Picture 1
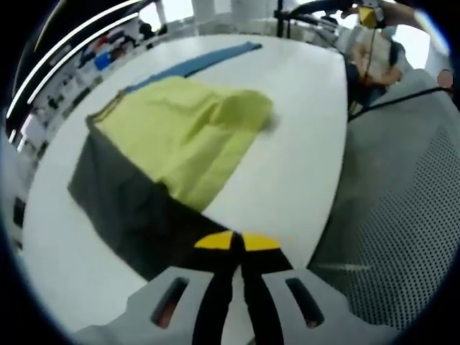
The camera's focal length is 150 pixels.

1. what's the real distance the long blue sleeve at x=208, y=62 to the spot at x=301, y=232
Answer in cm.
40.7 centimetres.
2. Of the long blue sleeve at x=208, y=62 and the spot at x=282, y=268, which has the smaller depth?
The spot at x=282, y=268.
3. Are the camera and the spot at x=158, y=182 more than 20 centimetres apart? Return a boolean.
False
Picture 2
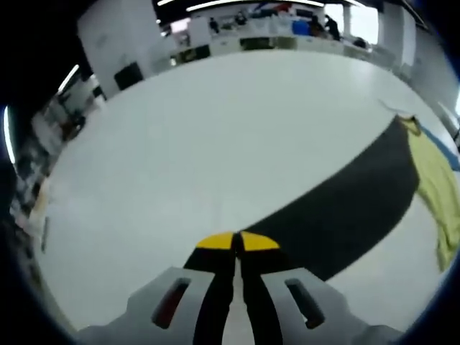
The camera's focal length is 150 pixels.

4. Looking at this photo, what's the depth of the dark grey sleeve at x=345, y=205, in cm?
13.7 centimetres.
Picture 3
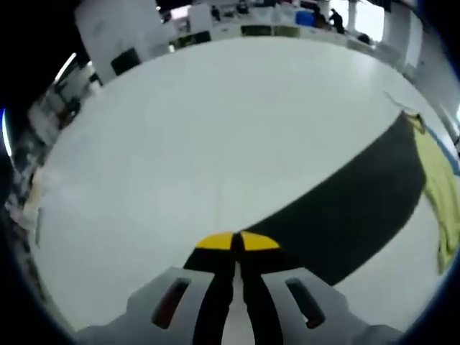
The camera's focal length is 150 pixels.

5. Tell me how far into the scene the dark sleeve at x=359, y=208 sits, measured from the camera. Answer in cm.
11.3 centimetres.
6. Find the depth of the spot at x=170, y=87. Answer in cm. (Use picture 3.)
29.4 centimetres.
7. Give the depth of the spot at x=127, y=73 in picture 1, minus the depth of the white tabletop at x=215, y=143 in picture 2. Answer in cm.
23.5 centimetres.
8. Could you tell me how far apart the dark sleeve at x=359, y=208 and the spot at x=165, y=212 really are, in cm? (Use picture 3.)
19.9 centimetres.
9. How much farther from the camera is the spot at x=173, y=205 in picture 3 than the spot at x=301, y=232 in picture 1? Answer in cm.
2.7 centimetres.
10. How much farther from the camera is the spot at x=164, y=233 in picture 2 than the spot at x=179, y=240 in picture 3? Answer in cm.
3.0 centimetres.
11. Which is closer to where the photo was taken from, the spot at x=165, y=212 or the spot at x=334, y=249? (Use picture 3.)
The spot at x=334, y=249.
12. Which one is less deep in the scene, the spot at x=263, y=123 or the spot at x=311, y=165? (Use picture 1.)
The spot at x=311, y=165.
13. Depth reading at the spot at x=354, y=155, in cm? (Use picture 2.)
17.5 centimetres.
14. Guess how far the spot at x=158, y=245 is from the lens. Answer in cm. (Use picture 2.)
14.6 centimetres.
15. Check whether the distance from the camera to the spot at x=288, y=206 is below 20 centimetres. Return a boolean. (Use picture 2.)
True
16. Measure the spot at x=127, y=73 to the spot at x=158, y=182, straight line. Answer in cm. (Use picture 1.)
70.2 centimetres.
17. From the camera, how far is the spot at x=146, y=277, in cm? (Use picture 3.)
10.4 centimetres.
